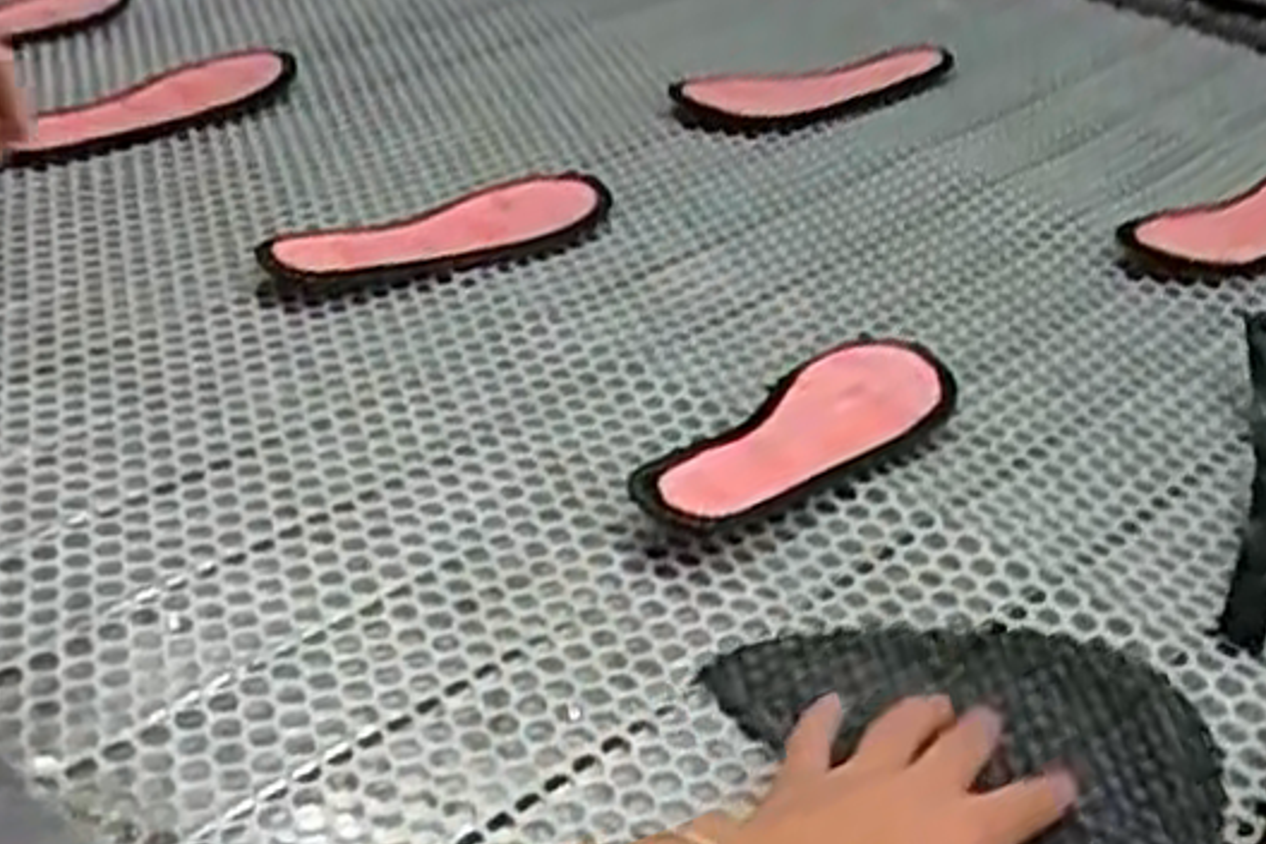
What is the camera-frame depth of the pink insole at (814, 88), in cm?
120.4
